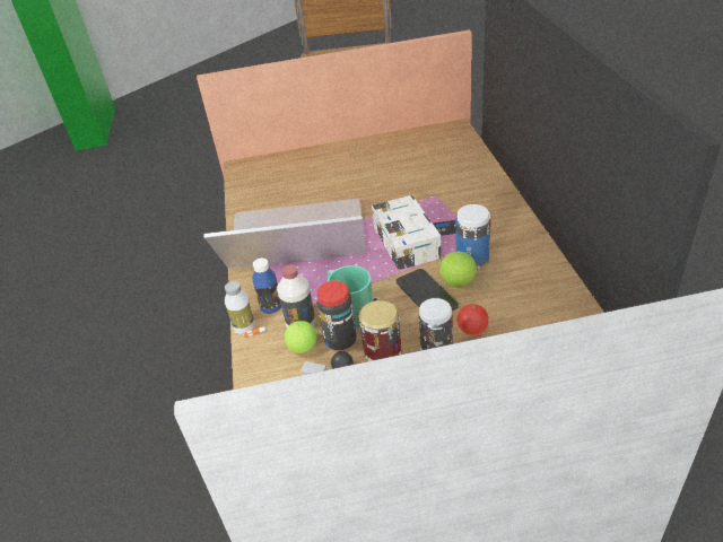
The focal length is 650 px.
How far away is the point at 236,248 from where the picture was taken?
1.398 m

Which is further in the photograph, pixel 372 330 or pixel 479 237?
pixel 479 237

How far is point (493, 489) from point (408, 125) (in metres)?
1.213

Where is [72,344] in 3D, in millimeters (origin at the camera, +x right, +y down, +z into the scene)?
(-1032, 264, 2313)

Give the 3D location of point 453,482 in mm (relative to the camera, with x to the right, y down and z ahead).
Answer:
(142, 326, 997)

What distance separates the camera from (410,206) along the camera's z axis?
1.525 meters

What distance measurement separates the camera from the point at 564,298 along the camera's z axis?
52.57 inches

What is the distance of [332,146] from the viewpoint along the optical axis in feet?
6.297

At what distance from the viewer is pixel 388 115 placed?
1.918 m

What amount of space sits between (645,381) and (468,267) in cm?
49.1

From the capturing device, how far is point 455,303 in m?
1.344

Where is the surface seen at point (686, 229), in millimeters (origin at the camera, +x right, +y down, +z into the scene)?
(535, -68, 1065)

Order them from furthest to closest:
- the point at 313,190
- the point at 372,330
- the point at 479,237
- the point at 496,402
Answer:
1. the point at 313,190
2. the point at 479,237
3. the point at 372,330
4. the point at 496,402

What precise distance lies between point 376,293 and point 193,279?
4.341ft

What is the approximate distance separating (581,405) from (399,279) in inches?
22.31

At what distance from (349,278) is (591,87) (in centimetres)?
61.7

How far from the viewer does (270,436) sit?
33.26 inches

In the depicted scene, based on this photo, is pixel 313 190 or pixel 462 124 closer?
pixel 313 190

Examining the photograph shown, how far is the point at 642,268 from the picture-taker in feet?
4.021

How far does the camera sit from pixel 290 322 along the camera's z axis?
1.318m

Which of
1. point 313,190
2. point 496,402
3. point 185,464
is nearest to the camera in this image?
point 496,402

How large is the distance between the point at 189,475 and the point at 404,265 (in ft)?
3.050

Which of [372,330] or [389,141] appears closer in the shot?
[372,330]
